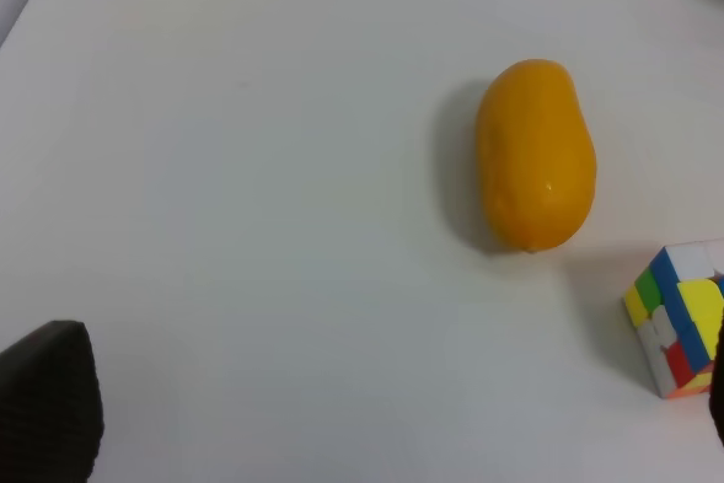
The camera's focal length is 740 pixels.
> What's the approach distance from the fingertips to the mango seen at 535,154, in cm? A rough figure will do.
About 16 centimetres along the axis.
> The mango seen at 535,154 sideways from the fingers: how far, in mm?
Roughly 55 millimetres right.
